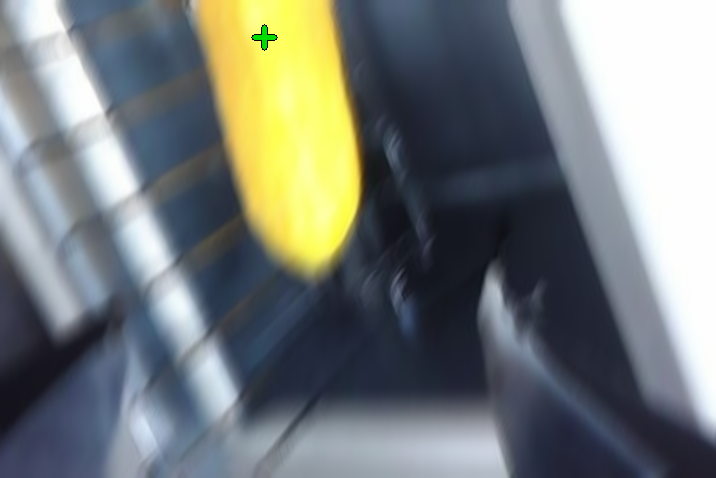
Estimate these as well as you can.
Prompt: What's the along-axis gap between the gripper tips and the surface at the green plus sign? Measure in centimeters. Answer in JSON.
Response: {"result_cm": 11.7}

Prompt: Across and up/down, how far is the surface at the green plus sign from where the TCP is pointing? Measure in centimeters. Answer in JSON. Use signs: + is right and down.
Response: {"right_cm": -1.5, "down_cm": -2.8}

